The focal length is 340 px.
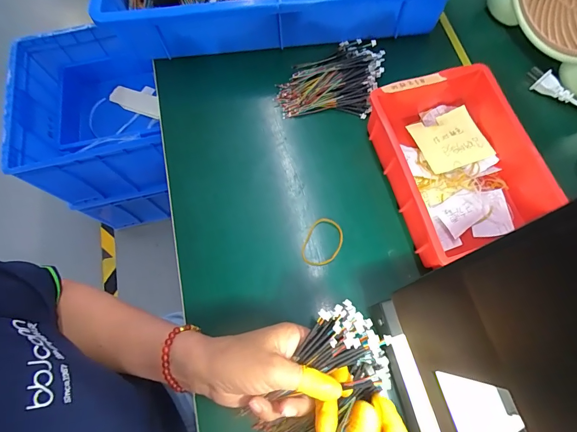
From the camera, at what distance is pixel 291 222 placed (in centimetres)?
37.5

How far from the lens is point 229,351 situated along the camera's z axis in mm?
265

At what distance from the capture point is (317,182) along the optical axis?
1.303 ft

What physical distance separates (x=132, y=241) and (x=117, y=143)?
48.0 cm

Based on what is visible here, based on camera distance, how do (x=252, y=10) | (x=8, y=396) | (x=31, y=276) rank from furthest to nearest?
(x=252, y=10) → (x=31, y=276) → (x=8, y=396)

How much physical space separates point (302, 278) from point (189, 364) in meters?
0.135

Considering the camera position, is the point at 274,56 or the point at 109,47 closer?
the point at 274,56

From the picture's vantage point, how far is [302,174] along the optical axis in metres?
0.400

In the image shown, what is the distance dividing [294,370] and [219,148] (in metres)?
0.264

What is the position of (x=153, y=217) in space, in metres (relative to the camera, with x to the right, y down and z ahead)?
(-0.462, 0.004, 1.154)

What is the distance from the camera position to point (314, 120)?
16.79 inches

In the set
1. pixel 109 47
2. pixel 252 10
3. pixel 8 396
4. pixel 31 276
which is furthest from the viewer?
pixel 109 47

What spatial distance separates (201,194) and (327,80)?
0.217m

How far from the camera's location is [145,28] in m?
0.397

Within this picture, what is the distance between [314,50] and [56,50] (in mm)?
767

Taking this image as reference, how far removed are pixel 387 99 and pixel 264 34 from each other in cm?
18.8

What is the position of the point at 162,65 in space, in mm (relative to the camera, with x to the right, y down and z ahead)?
(-169, -203, 450)

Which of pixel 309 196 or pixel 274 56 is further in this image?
pixel 274 56

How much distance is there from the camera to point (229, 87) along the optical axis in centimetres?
43.9

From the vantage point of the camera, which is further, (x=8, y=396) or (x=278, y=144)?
(x=278, y=144)

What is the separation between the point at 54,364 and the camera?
0.242m

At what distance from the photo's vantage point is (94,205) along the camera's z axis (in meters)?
0.970

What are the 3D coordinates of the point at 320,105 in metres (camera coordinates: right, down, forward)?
(0.041, -0.141, 0.428)
